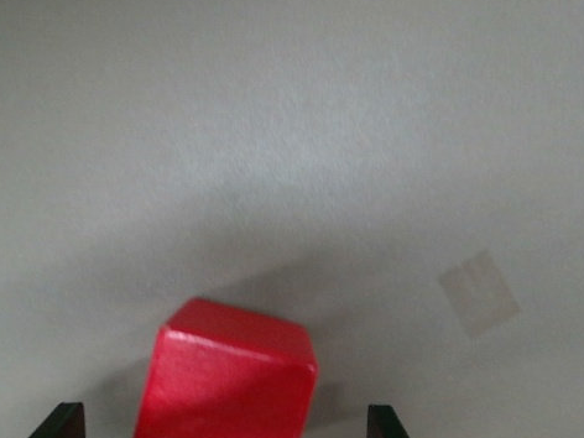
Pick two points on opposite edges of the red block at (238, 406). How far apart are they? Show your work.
Physical size ≈ 4.9 cm
Edges: (147, 384), (303, 422)
Size in the image = √((303 − 147)² + (422 − 384)²) = 161 px
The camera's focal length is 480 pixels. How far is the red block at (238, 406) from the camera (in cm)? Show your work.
Depth = focal length × physical size ÷ size in the image = 480 × 4.9 ÷ 161 = 14.6 cm
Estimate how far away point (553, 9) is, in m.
0.184
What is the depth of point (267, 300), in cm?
19.0
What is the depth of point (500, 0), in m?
0.184
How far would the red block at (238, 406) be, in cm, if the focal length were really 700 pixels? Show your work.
Depth = focal length × physical size ÷ size in the image = 700 × 4.9 ÷ 161 = 21.3 cm
